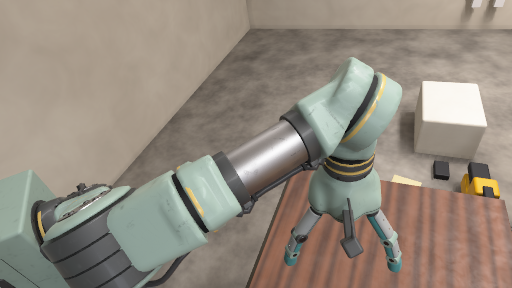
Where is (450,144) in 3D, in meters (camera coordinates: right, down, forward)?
(1.352, 0.003, 2.188)

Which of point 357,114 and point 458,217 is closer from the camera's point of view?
point 357,114

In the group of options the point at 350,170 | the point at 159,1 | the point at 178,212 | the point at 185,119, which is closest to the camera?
the point at 178,212

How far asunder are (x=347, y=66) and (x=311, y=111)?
0.058 metres

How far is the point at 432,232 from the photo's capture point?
971mm

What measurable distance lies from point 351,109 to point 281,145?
72 millimetres

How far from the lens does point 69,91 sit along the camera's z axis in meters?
2.101

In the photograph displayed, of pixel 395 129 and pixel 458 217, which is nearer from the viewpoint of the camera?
pixel 458 217

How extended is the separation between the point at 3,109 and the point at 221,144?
150.0 cm

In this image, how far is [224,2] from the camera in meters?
3.844

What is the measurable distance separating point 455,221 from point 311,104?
37.28 inches

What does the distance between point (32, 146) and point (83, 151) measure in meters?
0.365

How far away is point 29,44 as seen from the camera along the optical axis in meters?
1.829

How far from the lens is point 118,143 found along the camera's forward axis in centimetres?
256.1

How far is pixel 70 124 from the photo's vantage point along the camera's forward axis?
214.0cm

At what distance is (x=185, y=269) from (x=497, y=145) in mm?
2341

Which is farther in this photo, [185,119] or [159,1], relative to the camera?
[185,119]

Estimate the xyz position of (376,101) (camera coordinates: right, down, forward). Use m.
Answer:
(0.109, -0.038, 0.285)

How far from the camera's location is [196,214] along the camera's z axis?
0.873ft

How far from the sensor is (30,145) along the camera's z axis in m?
1.910

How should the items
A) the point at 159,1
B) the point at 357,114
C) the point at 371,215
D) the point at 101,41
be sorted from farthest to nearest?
the point at 159,1 → the point at 101,41 → the point at 371,215 → the point at 357,114

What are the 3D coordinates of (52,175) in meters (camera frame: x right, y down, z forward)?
(-1.337, 0.207, 2.068)

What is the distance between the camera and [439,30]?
3.746 meters
